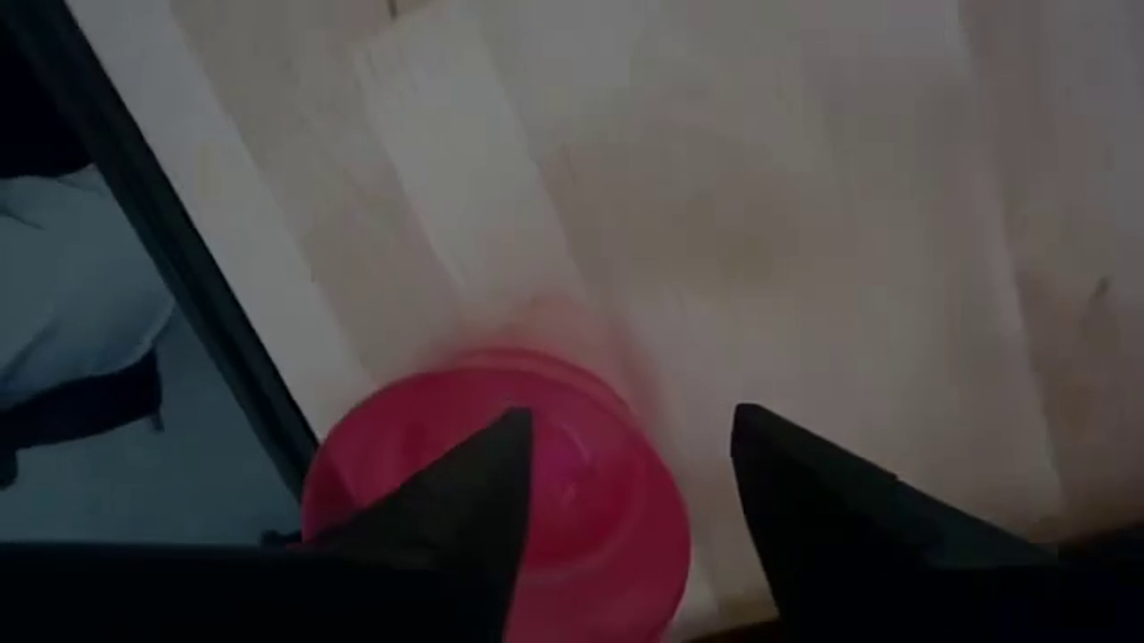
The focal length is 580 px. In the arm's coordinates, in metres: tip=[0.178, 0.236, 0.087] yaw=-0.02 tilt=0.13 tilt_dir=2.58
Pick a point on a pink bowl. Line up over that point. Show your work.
Pink bowl: at (601, 579)
Spot straight below the gripper: (639, 299)
Gap right in the picture ≈ -0.009 m
Gap up in the picture ≈ -0.092 m
Picture right, in the arm's axes = (cos(yaw), sin(yaw)) = (cos(-0.02), sin(-0.02)) = (1.000, -0.020)
Picture up, in the arm's axes = (-sin(yaw), cos(yaw)) = (0.020, 1.000)
Move = gap right × picture right + gap up × picture up = -0.009 × (1.000, -0.020) + (-0.092) × (0.020, 1.000) = (-0.011, -0.092) m
New position = tip + move = (0.178, 0.236) + (-0.011, -0.092) = (0.167, 0.144) m
Distance to move = √((-0.011)² + (-0.092)²) = 0.093 m
Lined up already (within 0.02 m)? 0.093 ≥ 0.02, so no
